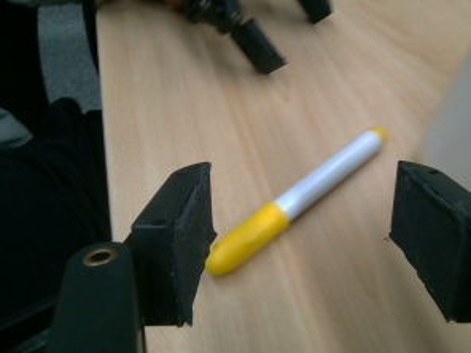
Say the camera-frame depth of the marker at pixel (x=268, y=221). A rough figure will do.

Estimated at 18 cm.

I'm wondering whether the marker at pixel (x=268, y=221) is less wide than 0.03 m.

yes

